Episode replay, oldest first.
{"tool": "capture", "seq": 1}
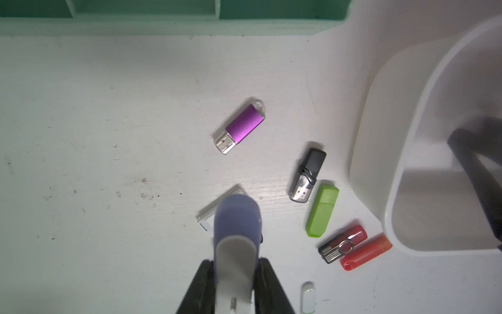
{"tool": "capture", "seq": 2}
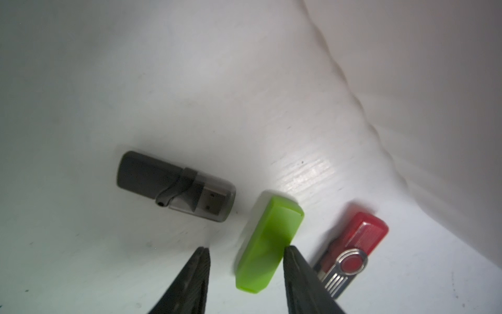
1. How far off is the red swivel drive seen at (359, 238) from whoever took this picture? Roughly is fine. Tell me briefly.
Approximately 10 cm.
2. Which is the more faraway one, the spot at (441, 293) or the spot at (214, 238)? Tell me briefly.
My answer is the spot at (441, 293).
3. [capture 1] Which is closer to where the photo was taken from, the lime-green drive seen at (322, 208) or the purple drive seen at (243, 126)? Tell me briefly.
The purple drive is closer.
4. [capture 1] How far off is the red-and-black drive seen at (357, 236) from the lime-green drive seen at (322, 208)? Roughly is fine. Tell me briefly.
The distance is about 6 cm.
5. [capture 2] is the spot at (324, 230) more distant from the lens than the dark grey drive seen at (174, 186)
yes
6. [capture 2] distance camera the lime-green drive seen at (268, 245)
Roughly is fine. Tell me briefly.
9 cm or so.
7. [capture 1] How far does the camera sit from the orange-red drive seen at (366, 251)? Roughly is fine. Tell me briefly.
About 25 cm.
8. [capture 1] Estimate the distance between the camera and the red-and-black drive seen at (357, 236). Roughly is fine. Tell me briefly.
Approximately 24 cm.
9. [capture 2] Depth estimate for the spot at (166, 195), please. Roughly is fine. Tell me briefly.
Around 8 cm.
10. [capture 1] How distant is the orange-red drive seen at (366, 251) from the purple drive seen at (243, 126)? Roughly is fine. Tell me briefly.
I'd say 21 cm.
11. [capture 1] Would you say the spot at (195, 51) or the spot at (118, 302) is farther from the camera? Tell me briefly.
The spot at (118, 302) is more distant.
